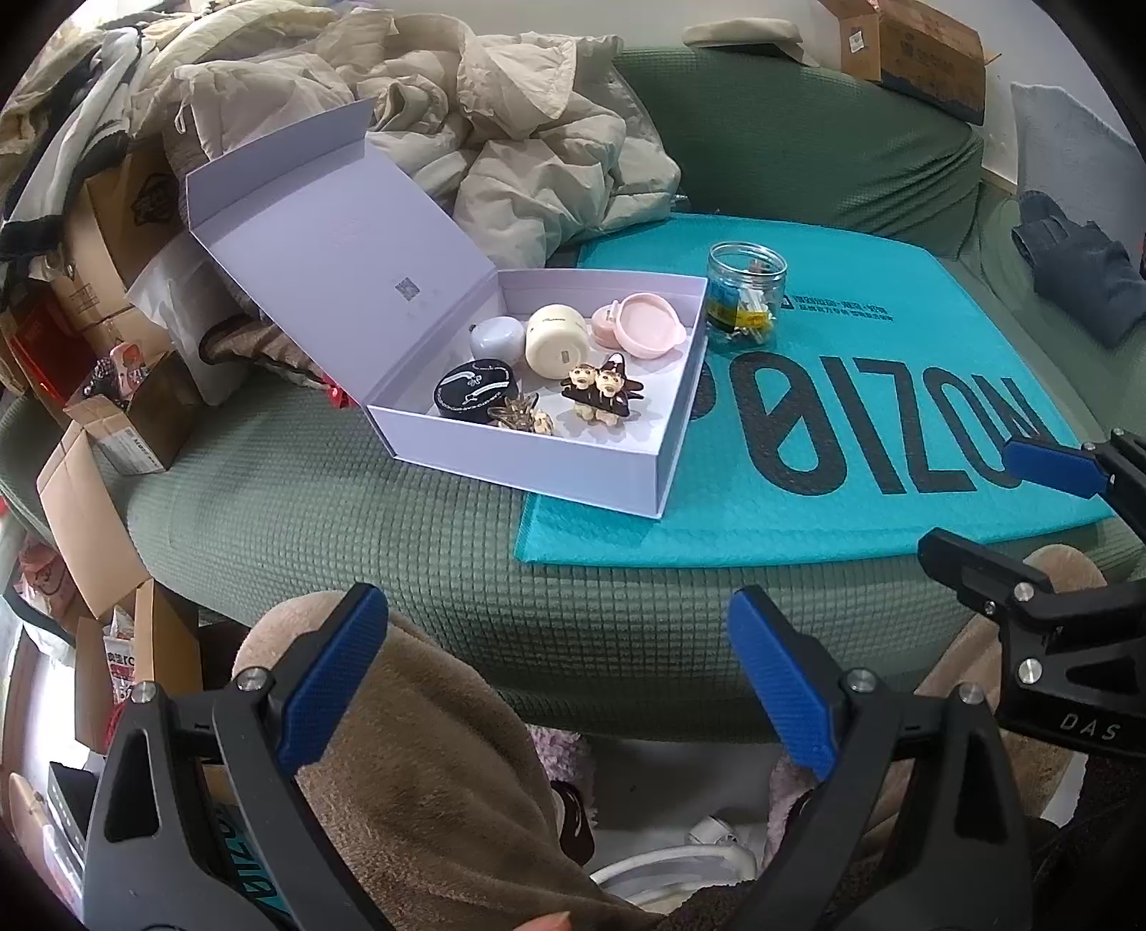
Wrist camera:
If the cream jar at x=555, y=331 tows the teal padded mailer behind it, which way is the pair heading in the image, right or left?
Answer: left
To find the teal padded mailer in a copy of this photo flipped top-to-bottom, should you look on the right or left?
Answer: right
